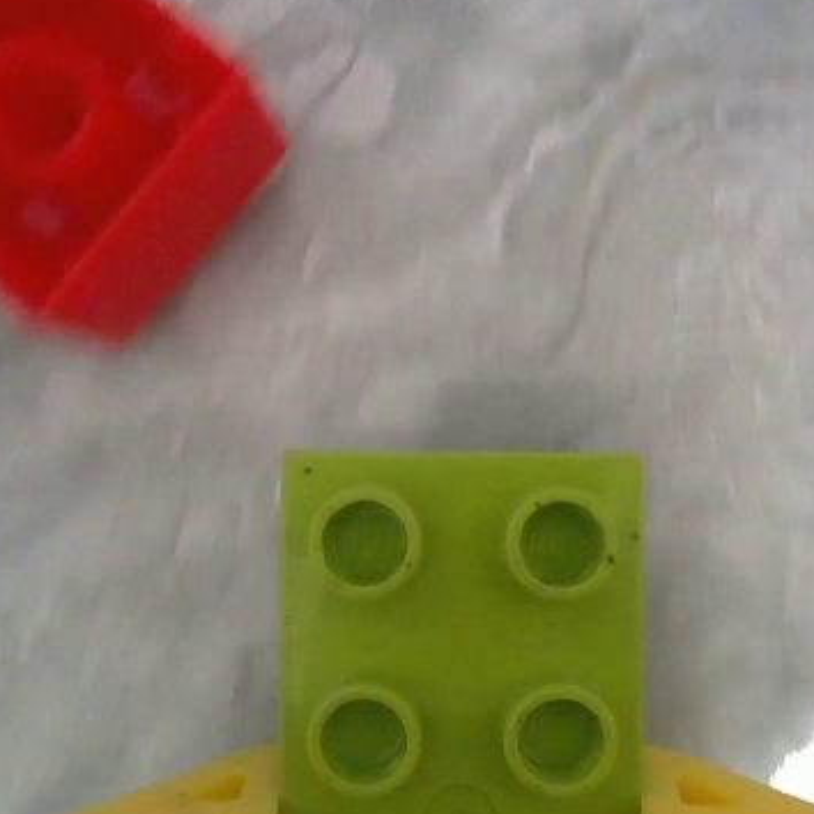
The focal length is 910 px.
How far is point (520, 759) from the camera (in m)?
0.07
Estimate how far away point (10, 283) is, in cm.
8.5
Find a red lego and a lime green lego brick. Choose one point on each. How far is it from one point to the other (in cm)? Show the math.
Red lego: at (60, 127), depth ≈ 8.9 cm
Lime green lego brick: at (461, 674), depth ≈ 7.6 cm
Gap in the image plane ≈ 6.5 cm
Depth gap = 8.9 - 7.6 = 1.3 cm
Total distance = √(gap in the image plane² + depth gap²) = √(6.5² + 1.3²) = 6.6 cm
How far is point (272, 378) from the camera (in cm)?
10.6
